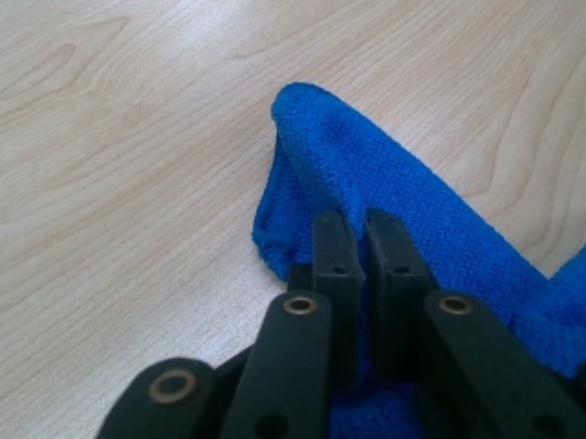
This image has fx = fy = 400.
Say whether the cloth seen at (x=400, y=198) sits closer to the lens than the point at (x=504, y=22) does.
Yes
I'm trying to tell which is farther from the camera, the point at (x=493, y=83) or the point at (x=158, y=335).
The point at (x=493, y=83)
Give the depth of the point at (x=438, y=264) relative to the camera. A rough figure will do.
Approximately 4 in
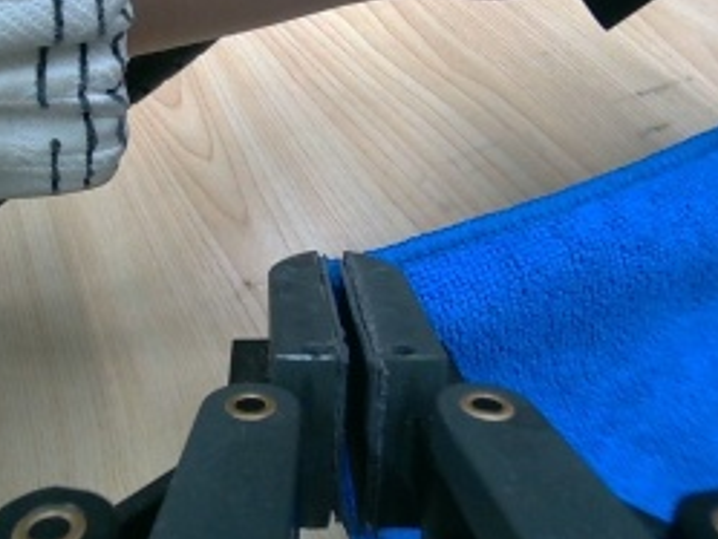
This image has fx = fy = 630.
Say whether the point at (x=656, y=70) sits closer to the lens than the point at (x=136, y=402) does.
No
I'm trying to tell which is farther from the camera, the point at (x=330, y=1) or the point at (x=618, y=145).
The point at (x=618, y=145)
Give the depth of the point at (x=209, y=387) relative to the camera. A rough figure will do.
Approximately 8 in
